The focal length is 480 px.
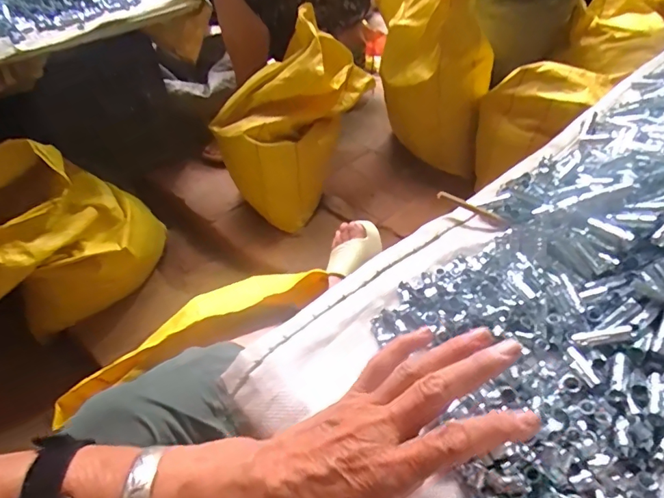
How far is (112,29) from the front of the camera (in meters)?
0.931

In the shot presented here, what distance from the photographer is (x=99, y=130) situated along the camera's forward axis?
4.251 feet

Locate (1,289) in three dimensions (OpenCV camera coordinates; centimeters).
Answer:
(-57.2, 7.1, 83.6)

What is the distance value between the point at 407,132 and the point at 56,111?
0.882m

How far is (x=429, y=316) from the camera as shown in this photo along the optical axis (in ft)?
1.269

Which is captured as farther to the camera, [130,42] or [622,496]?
[130,42]

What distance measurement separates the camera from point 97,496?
0.849 feet

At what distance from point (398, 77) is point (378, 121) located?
39.7cm

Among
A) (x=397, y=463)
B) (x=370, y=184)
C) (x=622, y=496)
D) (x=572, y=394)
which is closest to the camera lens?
(x=397, y=463)

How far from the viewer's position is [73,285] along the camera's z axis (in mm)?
911

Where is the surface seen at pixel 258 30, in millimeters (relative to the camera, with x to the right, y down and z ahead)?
(-199, -597, 1307)

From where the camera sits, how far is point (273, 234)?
1175 millimetres

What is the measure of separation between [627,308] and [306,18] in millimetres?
961

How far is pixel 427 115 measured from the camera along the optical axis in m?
1.267

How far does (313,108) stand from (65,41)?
502 mm

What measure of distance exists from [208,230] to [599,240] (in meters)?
0.956

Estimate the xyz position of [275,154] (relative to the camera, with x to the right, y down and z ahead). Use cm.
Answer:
(-12.5, -20.9, 106.2)

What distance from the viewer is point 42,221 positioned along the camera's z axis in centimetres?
88.7

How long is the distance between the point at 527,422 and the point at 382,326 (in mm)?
146

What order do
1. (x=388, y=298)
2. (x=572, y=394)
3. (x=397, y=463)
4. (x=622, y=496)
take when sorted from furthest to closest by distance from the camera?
1. (x=388, y=298)
2. (x=572, y=394)
3. (x=622, y=496)
4. (x=397, y=463)

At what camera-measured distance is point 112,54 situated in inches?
39.61

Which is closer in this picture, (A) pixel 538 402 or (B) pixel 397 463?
(B) pixel 397 463
